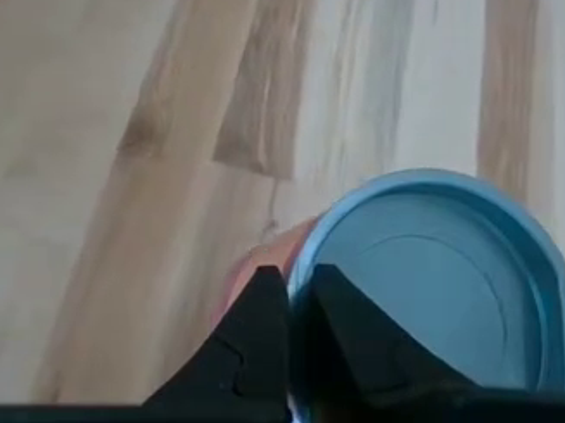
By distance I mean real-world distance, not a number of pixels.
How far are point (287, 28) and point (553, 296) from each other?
231 mm

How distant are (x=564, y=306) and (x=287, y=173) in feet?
0.556

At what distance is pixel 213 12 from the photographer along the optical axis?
305 millimetres

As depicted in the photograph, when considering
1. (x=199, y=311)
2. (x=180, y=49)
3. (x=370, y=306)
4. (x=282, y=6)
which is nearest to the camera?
(x=370, y=306)

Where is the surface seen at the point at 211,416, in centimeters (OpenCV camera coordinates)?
(-0.4, 1.3, 3.5)

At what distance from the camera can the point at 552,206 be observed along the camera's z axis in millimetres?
304

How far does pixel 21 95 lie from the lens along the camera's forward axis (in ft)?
0.851

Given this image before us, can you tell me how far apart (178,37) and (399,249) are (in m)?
0.218

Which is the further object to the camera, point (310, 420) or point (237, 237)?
point (237, 237)

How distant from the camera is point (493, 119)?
0.318 meters

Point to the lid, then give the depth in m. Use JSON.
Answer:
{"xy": [438, 282], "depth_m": 0.120}

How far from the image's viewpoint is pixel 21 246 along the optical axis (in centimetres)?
23.3

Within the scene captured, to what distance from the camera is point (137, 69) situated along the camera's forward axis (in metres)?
0.280

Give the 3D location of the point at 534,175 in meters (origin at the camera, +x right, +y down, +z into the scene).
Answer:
(0.132, -0.019, 0.310)

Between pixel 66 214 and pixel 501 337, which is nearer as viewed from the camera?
pixel 501 337

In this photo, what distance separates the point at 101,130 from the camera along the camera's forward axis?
0.859ft

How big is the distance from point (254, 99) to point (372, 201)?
184 mm

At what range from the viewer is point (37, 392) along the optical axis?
0.699ft
